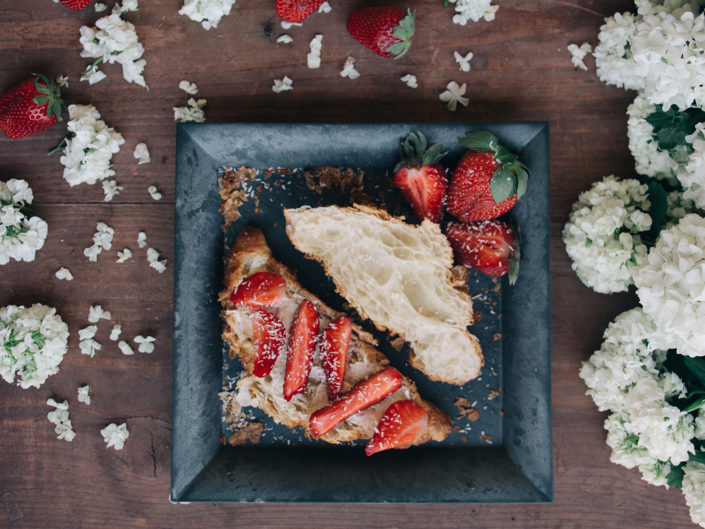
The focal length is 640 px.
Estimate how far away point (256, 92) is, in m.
0.379
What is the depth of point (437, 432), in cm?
36.3
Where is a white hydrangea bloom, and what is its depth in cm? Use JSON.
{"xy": [699, 289], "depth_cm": 27.8}
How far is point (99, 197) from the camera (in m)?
0.384
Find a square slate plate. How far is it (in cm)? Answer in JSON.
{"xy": [350, 464], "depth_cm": 36.7}
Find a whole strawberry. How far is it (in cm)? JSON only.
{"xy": [485, 179], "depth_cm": 34.5}
